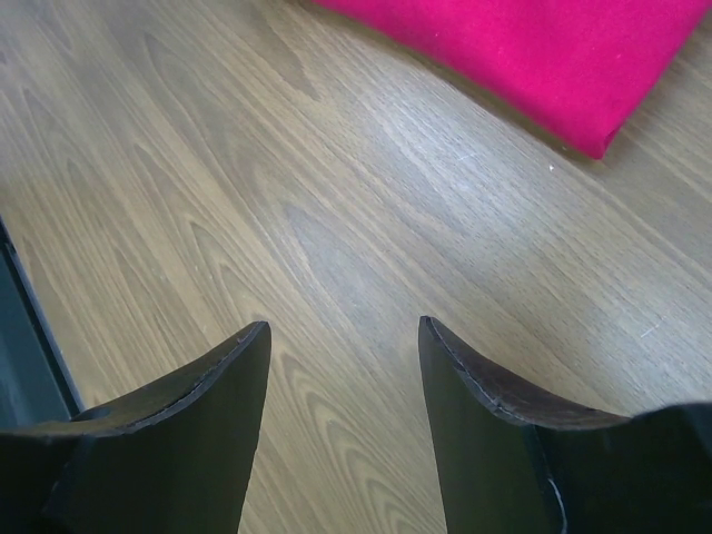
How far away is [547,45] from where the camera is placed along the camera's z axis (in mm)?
213

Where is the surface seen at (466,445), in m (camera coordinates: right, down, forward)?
(0.021, 0.034, 0.086)

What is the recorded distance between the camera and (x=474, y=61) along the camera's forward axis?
0.229 metres

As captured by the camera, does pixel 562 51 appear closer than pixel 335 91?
Yes

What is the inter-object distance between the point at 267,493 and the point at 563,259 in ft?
0.742

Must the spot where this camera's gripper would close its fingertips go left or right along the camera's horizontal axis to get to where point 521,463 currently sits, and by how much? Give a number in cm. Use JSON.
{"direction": "right", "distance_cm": 2.6}

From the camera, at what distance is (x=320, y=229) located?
10.90 inches

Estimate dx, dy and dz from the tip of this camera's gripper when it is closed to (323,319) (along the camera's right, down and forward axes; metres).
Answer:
(-0.017, 0.011, 0.122)

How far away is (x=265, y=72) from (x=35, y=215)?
0.283 metres

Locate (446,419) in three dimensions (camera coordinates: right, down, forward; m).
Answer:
(0.021, 0.036, 0.106)

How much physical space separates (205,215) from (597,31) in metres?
0.263

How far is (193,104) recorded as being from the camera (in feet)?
1.099

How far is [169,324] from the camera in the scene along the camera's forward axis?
12.92 inches

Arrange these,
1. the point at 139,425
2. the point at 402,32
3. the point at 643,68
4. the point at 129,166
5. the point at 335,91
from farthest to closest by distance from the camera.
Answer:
1. the point at 129,166
2. the point at 335,91
3. the point at 402,32
4. the point at 643,68
5. the point at 139,425

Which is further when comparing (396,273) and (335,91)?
(335,91)

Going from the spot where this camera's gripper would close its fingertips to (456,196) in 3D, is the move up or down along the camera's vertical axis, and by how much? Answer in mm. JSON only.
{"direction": "up", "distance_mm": 60}

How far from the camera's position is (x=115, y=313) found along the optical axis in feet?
1.168

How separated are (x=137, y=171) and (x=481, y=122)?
0.901ft

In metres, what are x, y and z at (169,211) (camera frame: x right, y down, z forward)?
(-0.145, -0.045, 0.337)

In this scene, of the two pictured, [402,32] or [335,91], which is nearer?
[402,32]

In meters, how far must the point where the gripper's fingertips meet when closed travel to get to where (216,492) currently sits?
0.067

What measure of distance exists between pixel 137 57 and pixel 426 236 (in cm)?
30.3

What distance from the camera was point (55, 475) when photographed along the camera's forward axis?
5.0 centimetres

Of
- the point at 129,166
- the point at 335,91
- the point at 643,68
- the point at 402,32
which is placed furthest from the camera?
the point at 129,166

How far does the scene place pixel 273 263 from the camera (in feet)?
0.954

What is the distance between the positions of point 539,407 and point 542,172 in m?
0.177

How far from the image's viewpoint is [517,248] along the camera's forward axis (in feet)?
0.739
